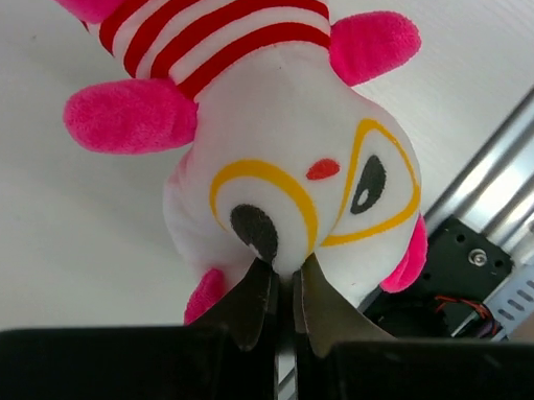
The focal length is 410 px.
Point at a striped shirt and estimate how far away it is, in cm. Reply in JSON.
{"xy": [199, 10], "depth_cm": 13.1}
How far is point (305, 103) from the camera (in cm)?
12.2
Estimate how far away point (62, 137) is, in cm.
29.3
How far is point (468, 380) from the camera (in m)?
0.03
